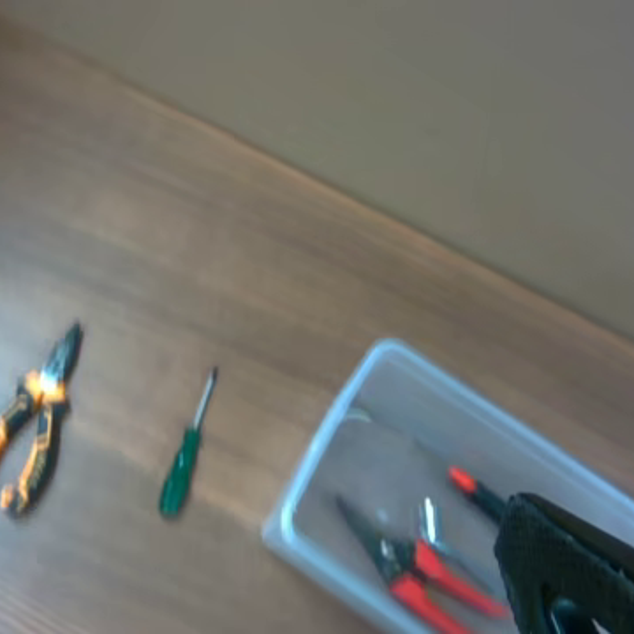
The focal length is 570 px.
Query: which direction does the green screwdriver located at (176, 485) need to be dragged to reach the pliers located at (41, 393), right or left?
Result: Left.
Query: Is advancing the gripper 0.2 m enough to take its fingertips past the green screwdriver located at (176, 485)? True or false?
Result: False.
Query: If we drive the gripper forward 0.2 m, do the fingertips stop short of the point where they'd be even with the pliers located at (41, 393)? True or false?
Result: True.
